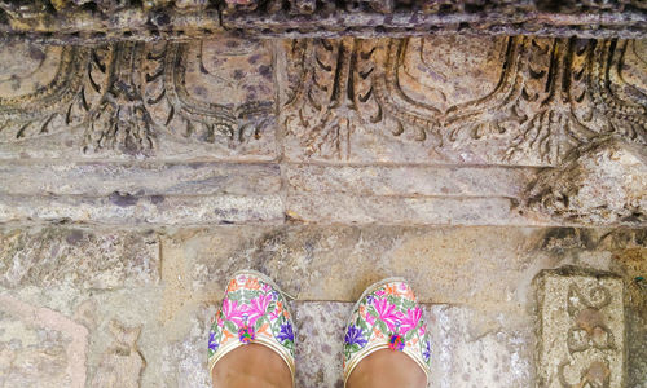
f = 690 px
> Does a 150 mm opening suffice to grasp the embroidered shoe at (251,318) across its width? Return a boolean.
true
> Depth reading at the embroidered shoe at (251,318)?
720 mm
